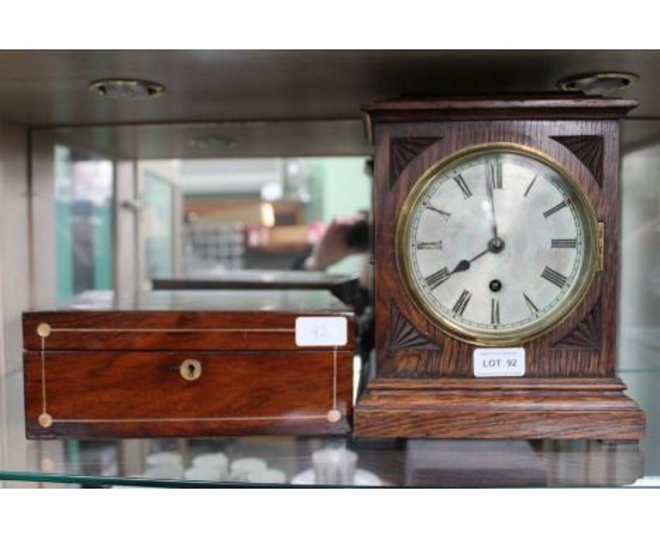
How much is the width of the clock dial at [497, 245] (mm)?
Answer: 166mm
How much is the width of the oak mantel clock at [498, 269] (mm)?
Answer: 201mm
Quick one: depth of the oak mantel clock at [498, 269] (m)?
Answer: 0.888m
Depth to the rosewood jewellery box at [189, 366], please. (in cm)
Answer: 90.5cm
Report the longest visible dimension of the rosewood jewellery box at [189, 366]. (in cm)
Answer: 27.8cm
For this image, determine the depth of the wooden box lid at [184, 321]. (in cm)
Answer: 90.2cm
